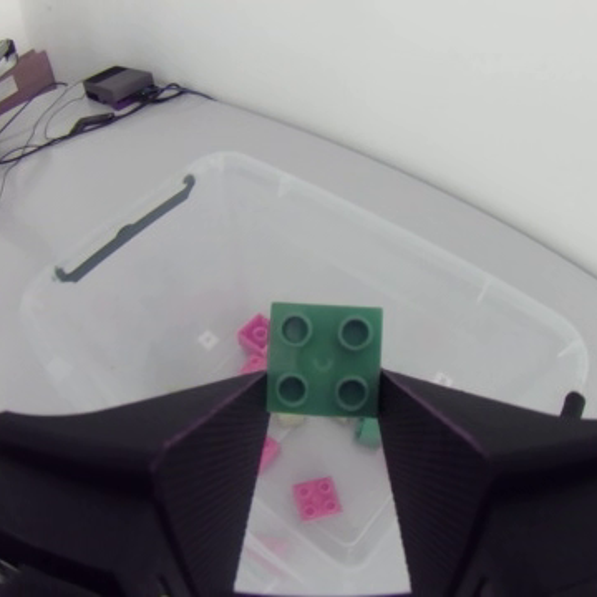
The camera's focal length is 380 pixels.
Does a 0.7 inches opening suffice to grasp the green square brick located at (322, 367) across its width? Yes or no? no
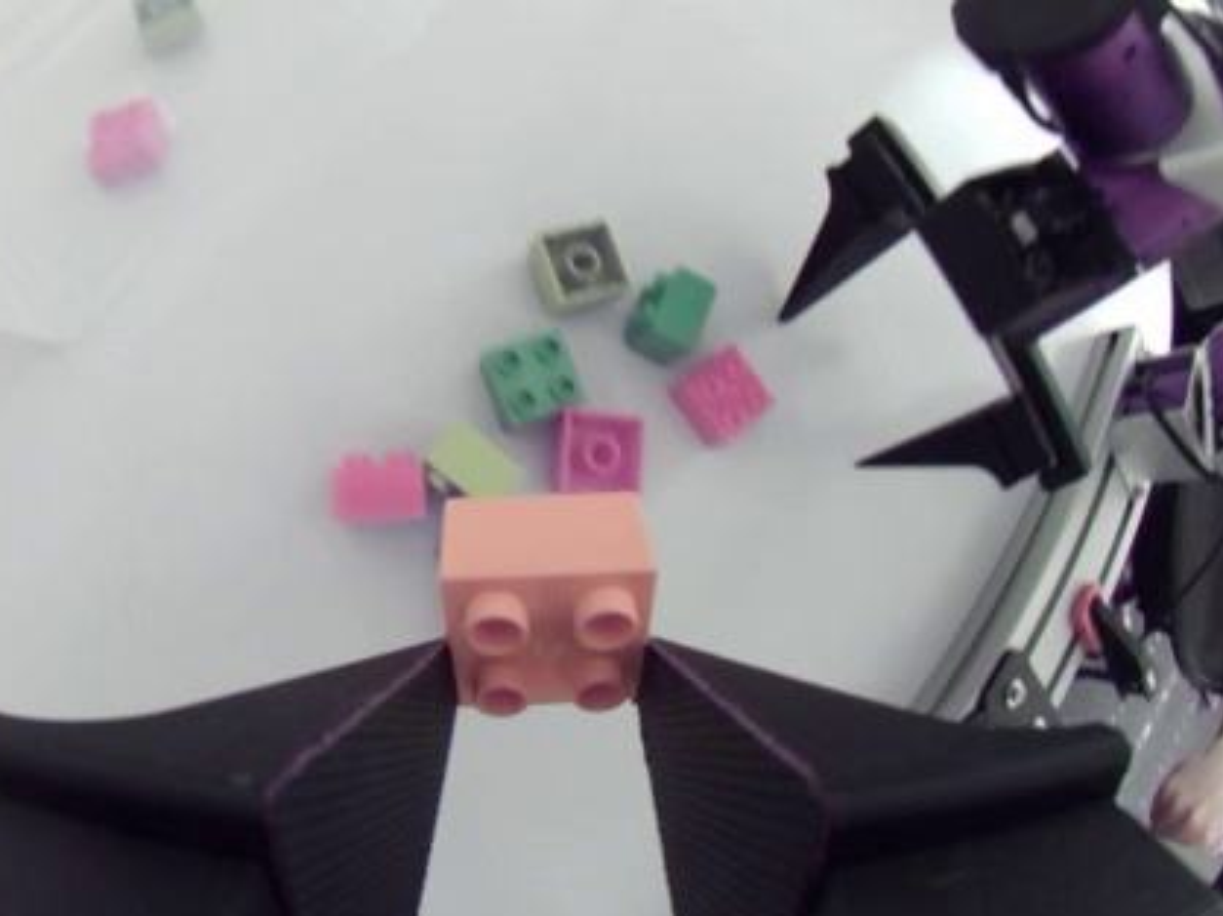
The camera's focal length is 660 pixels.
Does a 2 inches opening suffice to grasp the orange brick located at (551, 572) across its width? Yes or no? yes
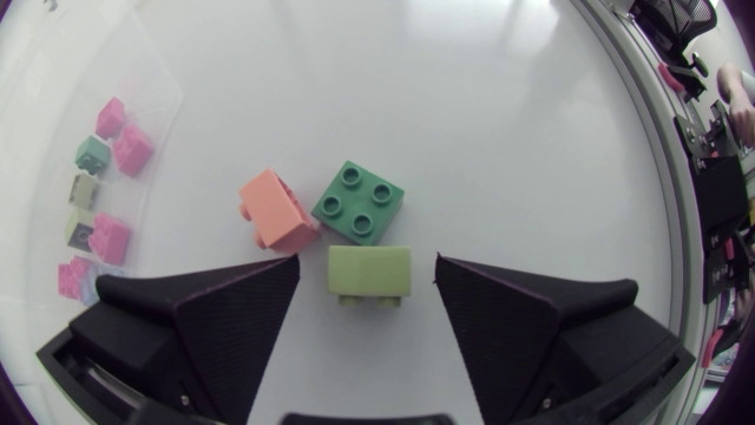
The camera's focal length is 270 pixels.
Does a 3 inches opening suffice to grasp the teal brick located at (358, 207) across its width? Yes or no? yes
